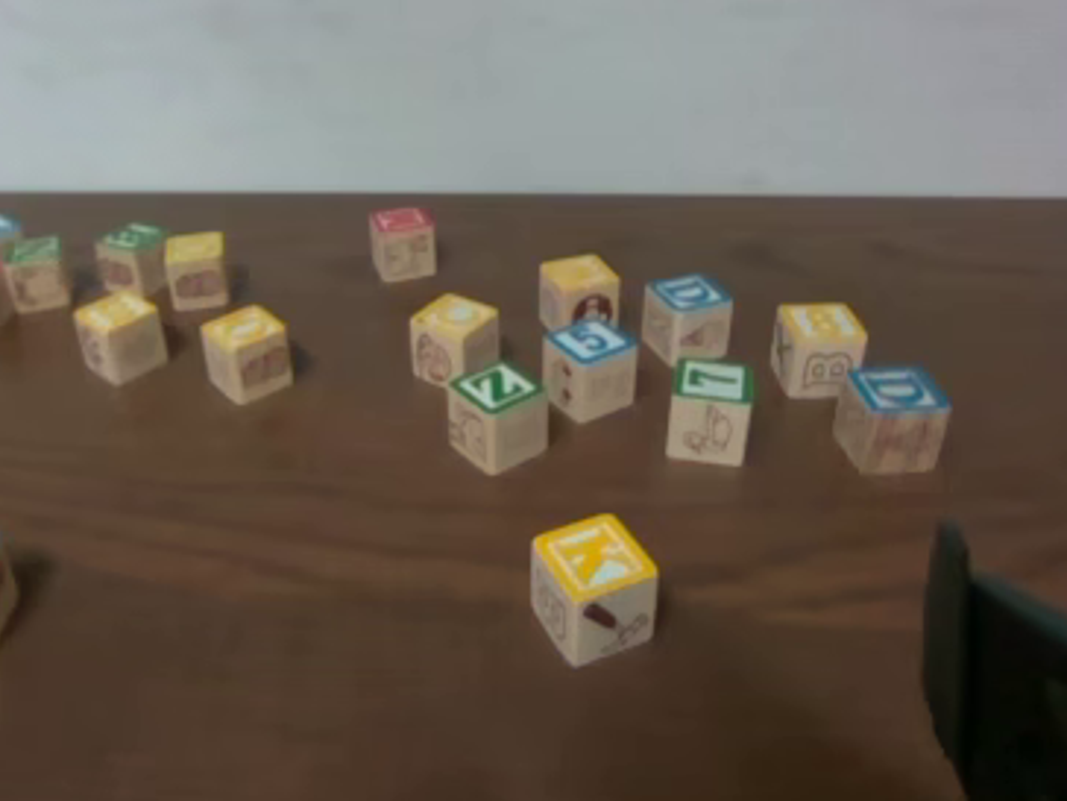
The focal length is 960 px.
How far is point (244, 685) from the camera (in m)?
0.30
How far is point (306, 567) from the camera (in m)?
0.34
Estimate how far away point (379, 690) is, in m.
0.30
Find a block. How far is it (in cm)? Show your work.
Pixel: (590, 561)
Opposite edges: (572, 523), (617, 653)
Apparent span = √((617 - 572)² + (653 - 523)²) = 138 px
Physical span ≈ 4.3 cm
Distance from the camera = focal length × physical span / apparent span = 960 × 4.3 / 138 = 29.9 cm
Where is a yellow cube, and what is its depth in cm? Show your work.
Pixel: (244, 338)
Opposite edges: (233, 312), (262, 398)
Apparent span = √((262 - 233)² + (398 - 312)²) = 91 px
Physical span ≈ 4.1 cm
Distance from the camera = focal length × physical span / apparent span = 960 × 4.1 / 91 = 43.3 cm
